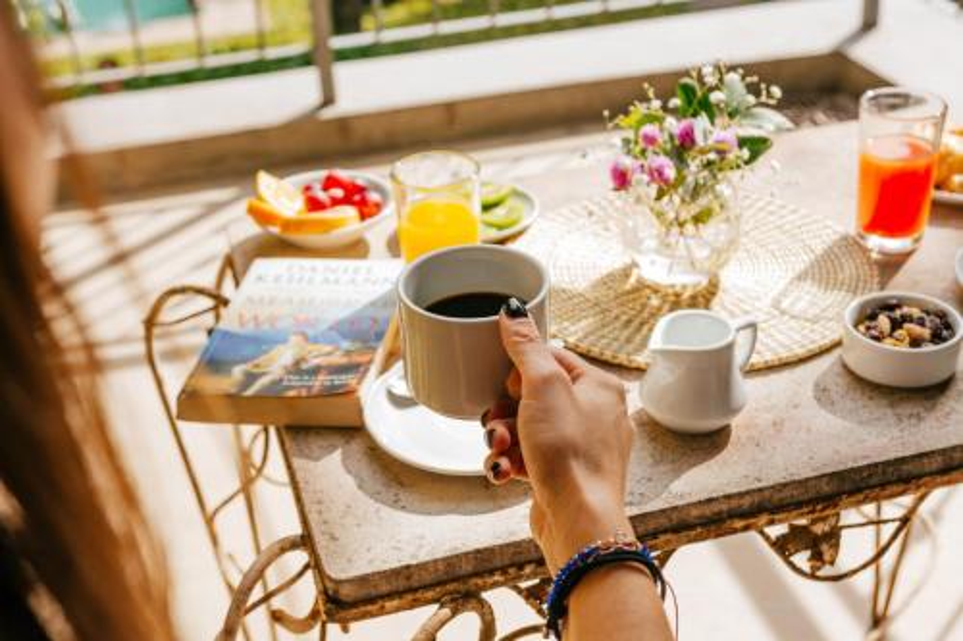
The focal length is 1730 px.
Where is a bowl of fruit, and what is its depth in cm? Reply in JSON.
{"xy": [320, 206], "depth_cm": 151.9}
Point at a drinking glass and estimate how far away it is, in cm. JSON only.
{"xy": [896, 166], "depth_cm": 140.5}
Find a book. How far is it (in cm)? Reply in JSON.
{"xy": [295, 345], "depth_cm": 133.0}
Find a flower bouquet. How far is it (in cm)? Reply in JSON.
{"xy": [692, 170], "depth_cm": 135.6}
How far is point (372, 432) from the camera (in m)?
1.250
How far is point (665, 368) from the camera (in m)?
1.232
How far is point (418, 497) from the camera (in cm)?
120.4
